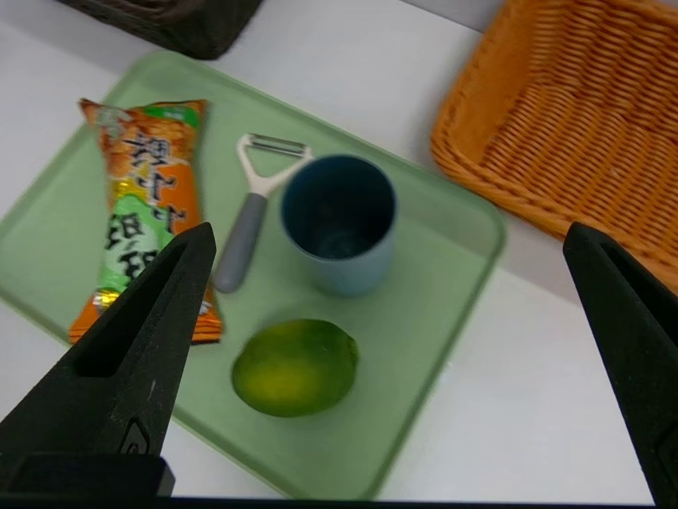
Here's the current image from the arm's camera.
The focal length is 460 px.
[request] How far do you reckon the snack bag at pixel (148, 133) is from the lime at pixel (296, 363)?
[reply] 0.211 m
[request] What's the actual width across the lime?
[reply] 0.082 m
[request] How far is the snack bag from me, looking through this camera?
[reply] 0.351 m
